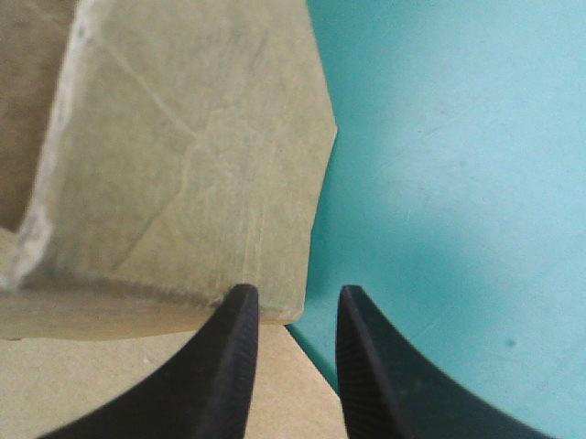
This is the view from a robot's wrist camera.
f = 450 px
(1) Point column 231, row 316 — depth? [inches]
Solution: Approx. 3.8 in
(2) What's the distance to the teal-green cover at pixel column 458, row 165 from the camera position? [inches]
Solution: Approx. 8.9 in
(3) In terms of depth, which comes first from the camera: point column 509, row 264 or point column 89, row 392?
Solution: Point column 509, row 264
